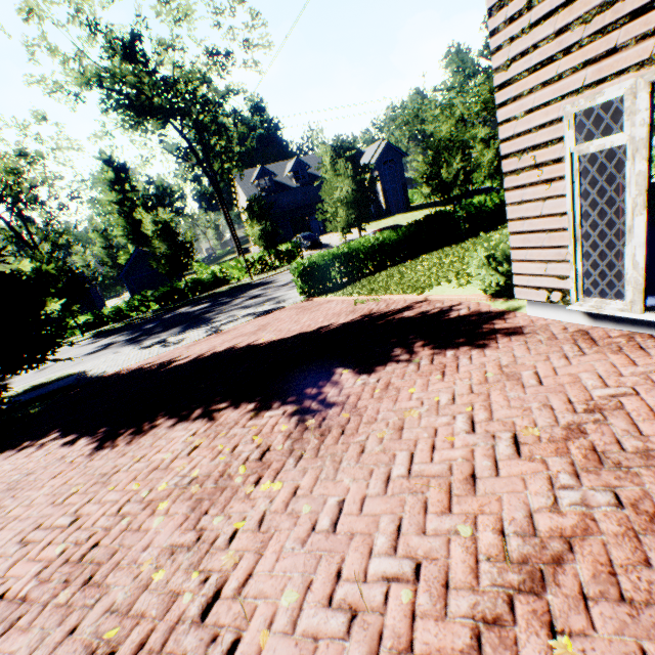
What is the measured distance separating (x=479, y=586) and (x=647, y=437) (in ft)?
5.68

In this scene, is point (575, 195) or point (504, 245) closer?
point (575, 195)

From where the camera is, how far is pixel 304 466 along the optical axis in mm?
3256

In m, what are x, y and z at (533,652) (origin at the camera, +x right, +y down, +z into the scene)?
(0.96, 1.52, 1.53)

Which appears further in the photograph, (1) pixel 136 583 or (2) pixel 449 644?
(1) pixel 136 583

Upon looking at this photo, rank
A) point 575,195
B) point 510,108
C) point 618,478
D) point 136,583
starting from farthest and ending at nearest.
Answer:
point 510,108 > point 575,195 > point 136,583 > point 618,478

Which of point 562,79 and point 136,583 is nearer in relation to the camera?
point 136,583

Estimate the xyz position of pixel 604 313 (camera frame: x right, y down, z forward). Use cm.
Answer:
(319, -16, 378)

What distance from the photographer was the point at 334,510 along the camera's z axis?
8.66 feet

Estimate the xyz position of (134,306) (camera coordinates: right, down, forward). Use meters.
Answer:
(-15.82, -1.72, 26.86)

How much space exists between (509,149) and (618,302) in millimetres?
2247

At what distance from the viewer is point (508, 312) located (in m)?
5.30

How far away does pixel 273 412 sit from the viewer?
4484 mm

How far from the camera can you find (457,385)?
3.78 meters

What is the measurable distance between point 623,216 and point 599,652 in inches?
159

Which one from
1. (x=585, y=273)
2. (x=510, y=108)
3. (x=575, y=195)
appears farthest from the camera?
(x=585, y=273)

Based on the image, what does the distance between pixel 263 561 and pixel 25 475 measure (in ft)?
17.0

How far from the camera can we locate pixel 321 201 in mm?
46406

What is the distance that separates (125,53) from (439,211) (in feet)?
73.6

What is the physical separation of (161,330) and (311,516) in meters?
18.4

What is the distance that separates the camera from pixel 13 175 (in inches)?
801

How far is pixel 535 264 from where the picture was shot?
173 inches

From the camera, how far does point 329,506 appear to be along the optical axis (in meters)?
2.70
